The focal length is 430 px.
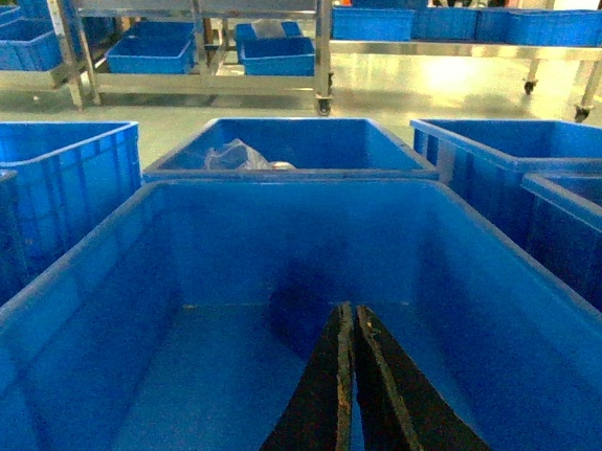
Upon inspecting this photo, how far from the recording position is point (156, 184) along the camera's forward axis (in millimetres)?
457

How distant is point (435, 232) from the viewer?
0.44 meters

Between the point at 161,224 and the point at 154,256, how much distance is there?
41mm

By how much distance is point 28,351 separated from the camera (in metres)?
0.23

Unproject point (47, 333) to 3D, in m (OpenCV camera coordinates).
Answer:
(-0.149, 0.064, 0.252)

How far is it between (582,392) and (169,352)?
36.5 centimetres

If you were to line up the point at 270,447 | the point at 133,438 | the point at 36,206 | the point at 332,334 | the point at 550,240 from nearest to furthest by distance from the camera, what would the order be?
the point at 270,447, the point at 332,334, the point at 133,438, the point at 550,240, the point at 36,206

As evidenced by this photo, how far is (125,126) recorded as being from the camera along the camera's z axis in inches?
35.65

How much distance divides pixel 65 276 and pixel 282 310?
21.9cm

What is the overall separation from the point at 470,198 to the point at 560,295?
418 mm

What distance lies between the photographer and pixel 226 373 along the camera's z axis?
41.4cm

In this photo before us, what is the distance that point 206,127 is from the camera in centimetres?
80.7

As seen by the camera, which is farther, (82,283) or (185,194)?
(185,194)

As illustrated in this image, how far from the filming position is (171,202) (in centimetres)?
47.1

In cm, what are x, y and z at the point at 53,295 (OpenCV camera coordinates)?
(-14.9, 4.3, 25.9)

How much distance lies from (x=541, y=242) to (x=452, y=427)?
450mm

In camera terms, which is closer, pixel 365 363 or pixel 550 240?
pixel 365 363

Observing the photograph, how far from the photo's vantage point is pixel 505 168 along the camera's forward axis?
51.0 centimetres

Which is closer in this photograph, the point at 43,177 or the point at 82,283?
the point at 82,283

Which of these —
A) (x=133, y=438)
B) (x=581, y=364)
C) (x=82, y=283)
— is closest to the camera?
(x=581, y=364)

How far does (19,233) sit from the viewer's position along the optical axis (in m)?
0.52

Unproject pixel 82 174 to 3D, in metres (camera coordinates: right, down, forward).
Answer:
(-0.347, -0.082, 0.683)
